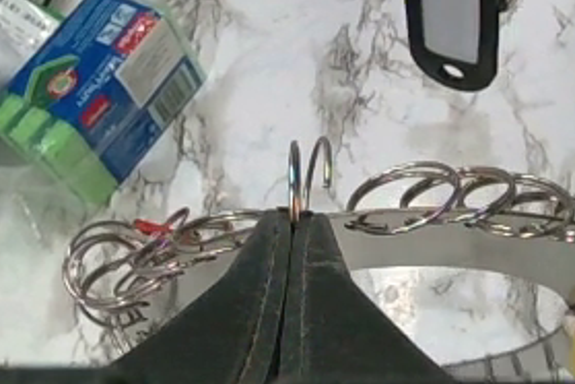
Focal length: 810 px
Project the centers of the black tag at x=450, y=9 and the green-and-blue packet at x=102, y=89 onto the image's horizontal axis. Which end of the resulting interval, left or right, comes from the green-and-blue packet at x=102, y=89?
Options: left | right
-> left
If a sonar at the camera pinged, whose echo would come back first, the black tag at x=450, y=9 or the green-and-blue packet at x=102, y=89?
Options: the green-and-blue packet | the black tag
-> the black tag
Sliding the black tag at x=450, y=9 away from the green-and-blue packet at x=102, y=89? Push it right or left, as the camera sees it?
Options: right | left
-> right
